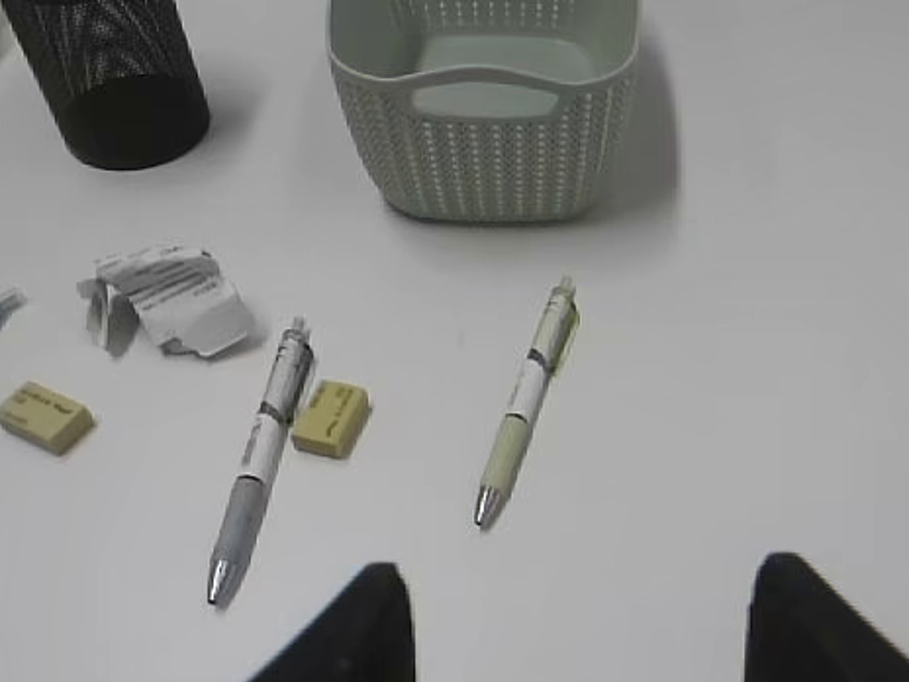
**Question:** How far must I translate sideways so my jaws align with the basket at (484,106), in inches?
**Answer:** left by 1.6

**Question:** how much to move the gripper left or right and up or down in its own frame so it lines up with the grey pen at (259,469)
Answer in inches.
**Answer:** left by 5.0, down by 4.0

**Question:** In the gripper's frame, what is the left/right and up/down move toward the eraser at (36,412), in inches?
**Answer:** left by 8.8, down by 3.3

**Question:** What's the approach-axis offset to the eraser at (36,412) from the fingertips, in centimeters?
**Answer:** 27.7

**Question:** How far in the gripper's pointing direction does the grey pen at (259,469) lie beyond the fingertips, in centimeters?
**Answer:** 25.4

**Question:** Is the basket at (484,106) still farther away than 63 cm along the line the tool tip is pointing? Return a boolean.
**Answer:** false

